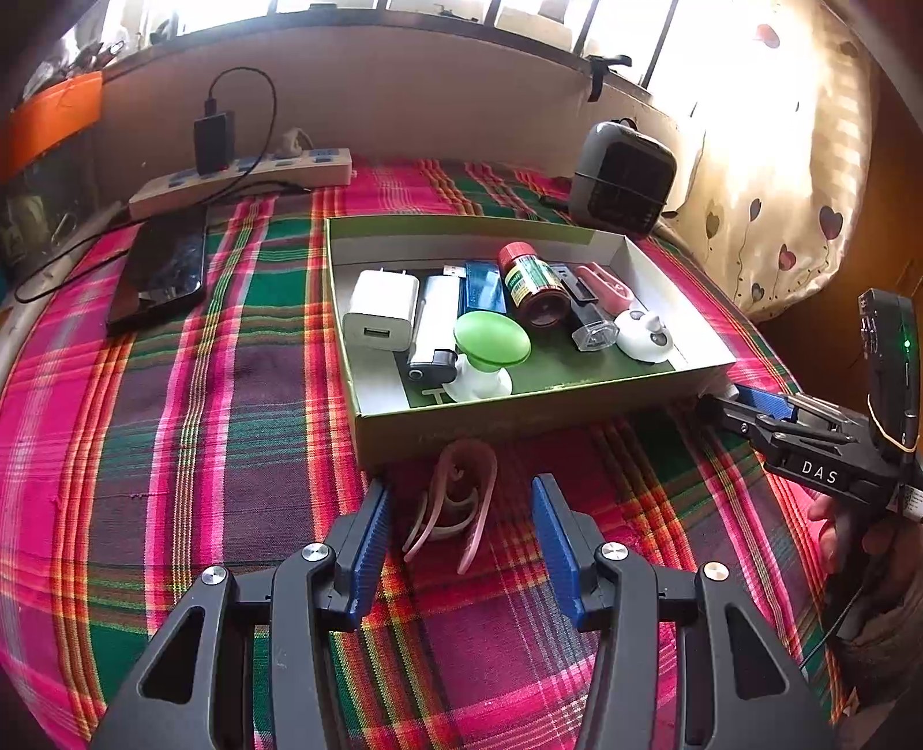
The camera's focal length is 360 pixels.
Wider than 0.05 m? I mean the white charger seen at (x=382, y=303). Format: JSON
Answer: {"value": false}
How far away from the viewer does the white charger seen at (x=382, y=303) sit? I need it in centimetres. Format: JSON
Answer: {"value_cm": 16.0}
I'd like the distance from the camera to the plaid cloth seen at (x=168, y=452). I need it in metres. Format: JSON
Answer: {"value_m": 0.113}
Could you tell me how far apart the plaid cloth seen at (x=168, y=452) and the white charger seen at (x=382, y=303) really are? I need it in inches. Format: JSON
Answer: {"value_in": 4.8}
